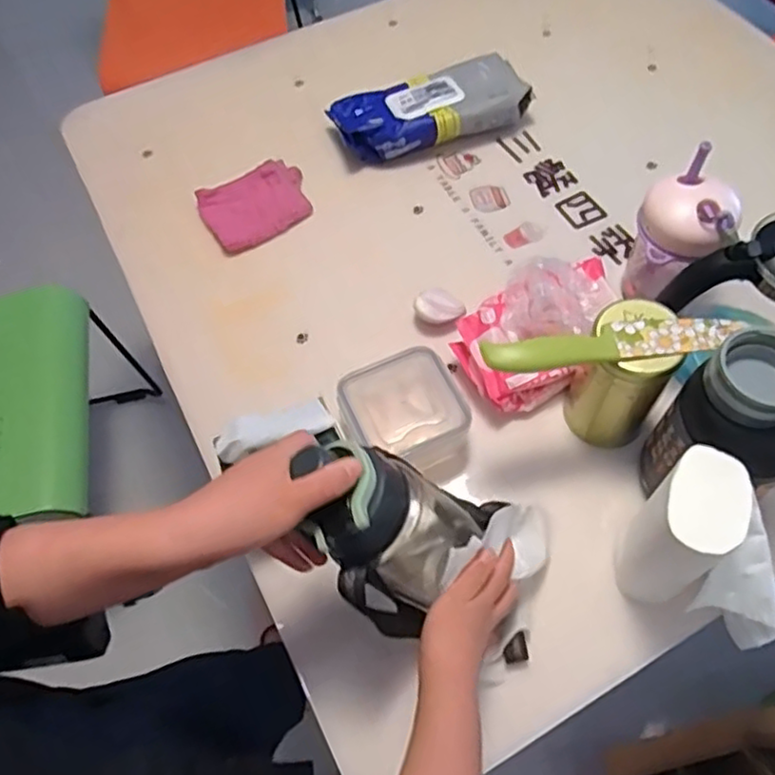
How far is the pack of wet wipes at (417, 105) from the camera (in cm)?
89.3
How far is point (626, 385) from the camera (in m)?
0.597
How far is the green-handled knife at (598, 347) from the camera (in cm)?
56.6
